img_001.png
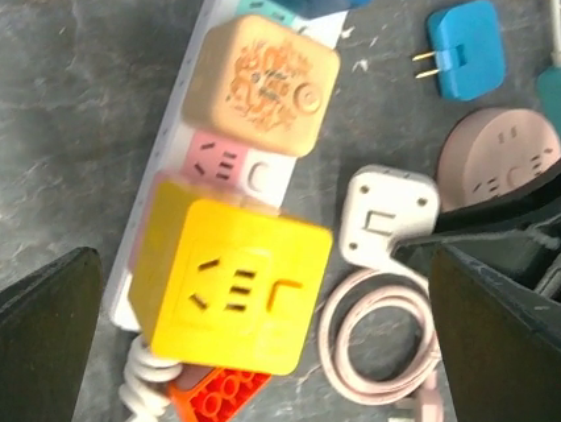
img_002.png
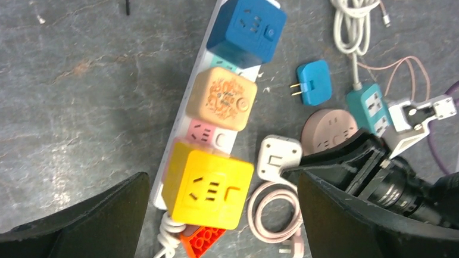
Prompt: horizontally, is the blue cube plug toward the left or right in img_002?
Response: Right.

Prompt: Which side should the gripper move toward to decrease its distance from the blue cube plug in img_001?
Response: Right.

